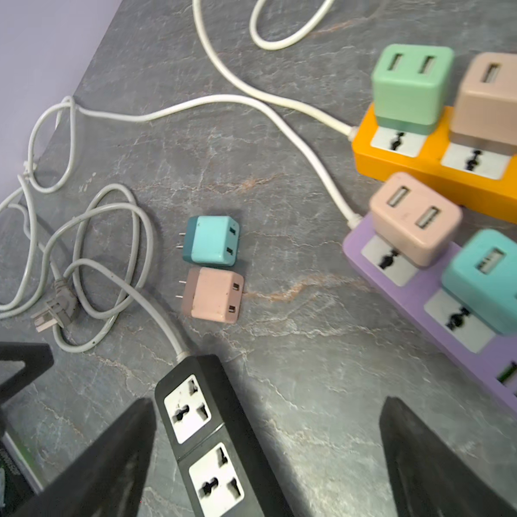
On which side should I place a label so it sits over the teal plug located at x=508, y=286, left or right?
A: left
B: right

B

After mirroring the image top-to-bottom, on which side of the gripper, left or right, would the teal plug sit?
A: right
B: left

A

